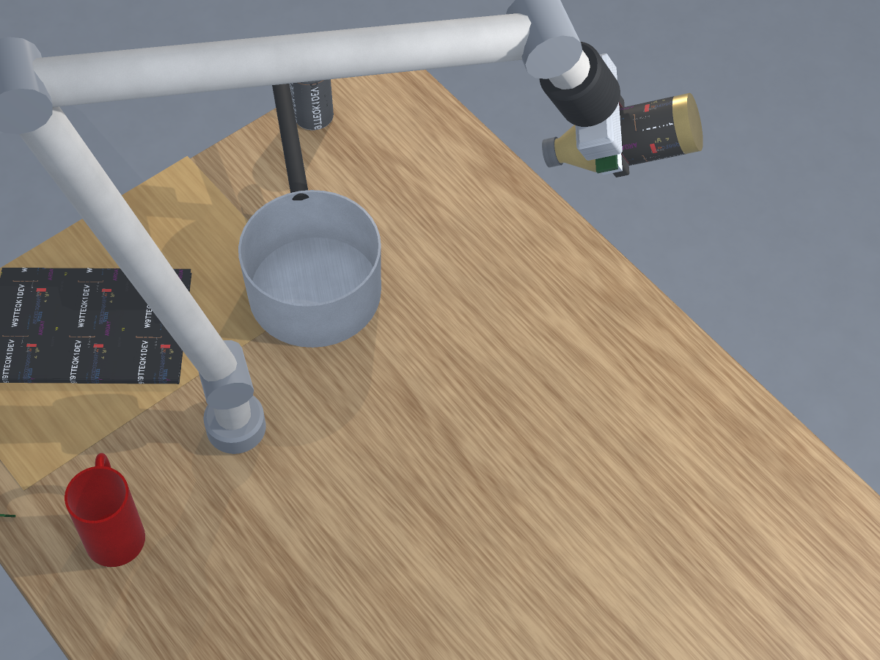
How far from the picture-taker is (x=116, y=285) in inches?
75.08

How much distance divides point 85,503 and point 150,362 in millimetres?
218

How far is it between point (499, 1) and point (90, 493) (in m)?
1.791

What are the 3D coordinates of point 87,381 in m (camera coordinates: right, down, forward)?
(-0.421, 0.062, 1.839)

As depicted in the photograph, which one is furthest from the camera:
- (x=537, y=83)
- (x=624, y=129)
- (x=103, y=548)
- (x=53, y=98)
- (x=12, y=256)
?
(x=537, y=83)

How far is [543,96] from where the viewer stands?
3043 mm

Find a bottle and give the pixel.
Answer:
[640,134]

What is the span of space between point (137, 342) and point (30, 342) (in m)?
0.129

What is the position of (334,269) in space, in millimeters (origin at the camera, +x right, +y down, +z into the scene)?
(-132, -76, 1928)

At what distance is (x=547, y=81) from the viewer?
1.435 metres

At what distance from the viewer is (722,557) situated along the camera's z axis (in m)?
1.726

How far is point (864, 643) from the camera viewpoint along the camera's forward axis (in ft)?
5.486

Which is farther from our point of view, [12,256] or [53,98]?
[12,256]

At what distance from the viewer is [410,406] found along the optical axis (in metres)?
1.828

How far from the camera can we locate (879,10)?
3.170 meters

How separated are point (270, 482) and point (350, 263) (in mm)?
314

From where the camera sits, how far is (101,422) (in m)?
1.814

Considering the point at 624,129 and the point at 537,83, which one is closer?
the point at 624,129
